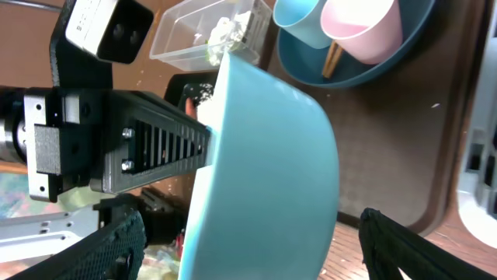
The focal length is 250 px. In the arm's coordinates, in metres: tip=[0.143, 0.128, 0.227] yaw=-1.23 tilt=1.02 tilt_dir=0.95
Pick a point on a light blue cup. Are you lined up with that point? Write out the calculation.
Light blue cup: pixel (262, 214)
Where the gripper would land if it went straight down: (405, 231)
Offset right in the image ≈ 0.016 m (measured in the arm's xy plane; from this camera angle, the point appears left of the landing spot)
Offset up in the image ≈ 0.005 m
Image right, in the arm's axes = (cos(yaw), sin(yaw)) = (cos(-1.23), sin(-1.23)) = (0.334, -0.942)
Image up, in the arm's axes = (-sin(yaw), cos(yaw)) = (0.942, 0.334)
Move = offset right * image right + offset up * image up = 0.016 * (0.334, -0.942) + 0.005 * (0.942, 0.334) = (0.010, -0.013) m
Goal = tip + move = (0.143, 0.128) + (0.010, -0.013) = (0.153, 0.115) m
Length of the move = sqrt(0.010^2 + (-0.013)^2) = 0.016 m
Lined up (within 0.02 m)? 0.016 < 0.02, so yes
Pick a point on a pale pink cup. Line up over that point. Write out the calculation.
Pale pink cup: pixel (361, 23)
Where the gripper would land if it went straight down: (405, 231)
Offset right in the image ≈ 0.008 m (measured in the arm's xy plane; from this camera angle, the point appears left of the landing spot)
Offset up in the image ≈ 0.229 m
Image right, in the arm's axes = (cos(yaw), sin(yaw)) = (cos(-1.23), sin(-1.23)) = (0.334, -0.942)
Image up, in the arm's axes = (-sin(yaw), cos(yaw)) = (0.942, 0.334)
Move = offset right * image right + offset up * image up = 0.008 * (0.334, -0.942) + 0.229 * (0.942, 0.334) = (0.218, 0.069) m
Goal = tip + move = (0.143, 0.128) + (0.218, 0.069) = (0.361, 0.197) m
Length of the move = sqrt(0.218^2 + 0.069^2) = 0.229 m
Lined up before the move (within 0.02 m)? 0.229 >= 0.02, so no
